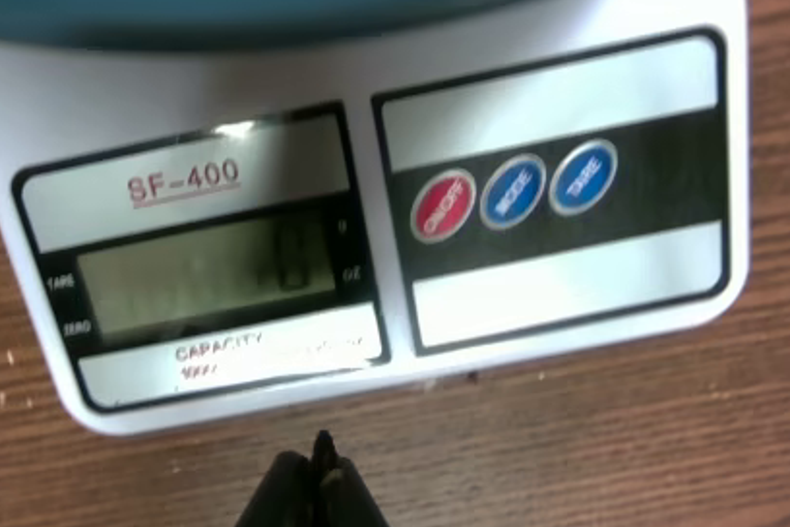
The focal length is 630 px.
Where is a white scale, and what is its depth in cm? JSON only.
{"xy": [364, 214], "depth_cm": 12.8}
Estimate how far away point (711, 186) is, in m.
0.126
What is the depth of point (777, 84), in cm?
14.0
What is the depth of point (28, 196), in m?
0.125
